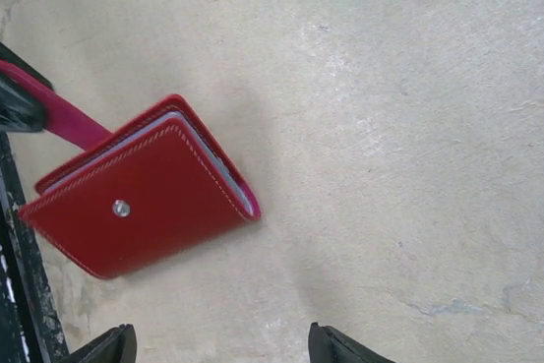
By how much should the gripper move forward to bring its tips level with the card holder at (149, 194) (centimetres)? 7.4
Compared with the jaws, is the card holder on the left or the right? left
